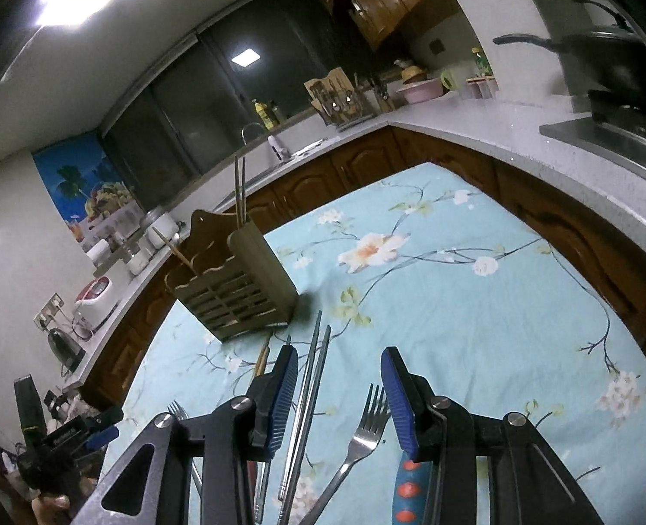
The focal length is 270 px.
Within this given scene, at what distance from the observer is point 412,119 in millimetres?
907

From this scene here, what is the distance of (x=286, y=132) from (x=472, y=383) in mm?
1904

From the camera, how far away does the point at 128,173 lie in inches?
77.26

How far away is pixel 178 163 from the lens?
78.37 inches

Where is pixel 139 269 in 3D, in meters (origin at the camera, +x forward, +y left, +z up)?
(1.521, 1.262, -0.023)

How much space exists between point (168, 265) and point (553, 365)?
5.476 ft

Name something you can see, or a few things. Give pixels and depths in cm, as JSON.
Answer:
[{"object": "wooden utensil holder", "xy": [239, 281], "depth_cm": 31.6}, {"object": "wooden stick", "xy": [172, 248], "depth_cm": 37.6}]

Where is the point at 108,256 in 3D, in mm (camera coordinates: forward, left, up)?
(1467, 1558, 80)

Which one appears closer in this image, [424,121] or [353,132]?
[424,121]

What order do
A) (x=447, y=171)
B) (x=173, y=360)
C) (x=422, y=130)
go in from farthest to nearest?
(x=422, y=130)
(x=447, y=171)
(x=173, y=360)

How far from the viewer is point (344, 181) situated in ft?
4.560

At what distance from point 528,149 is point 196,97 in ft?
7.552

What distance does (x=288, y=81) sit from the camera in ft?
5.431

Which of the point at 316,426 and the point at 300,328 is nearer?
the point at 316,426

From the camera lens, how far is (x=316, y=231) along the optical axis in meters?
0.540

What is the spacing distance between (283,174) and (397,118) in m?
0.653

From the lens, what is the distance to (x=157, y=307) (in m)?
1.202

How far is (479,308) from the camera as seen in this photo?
0.700 ft
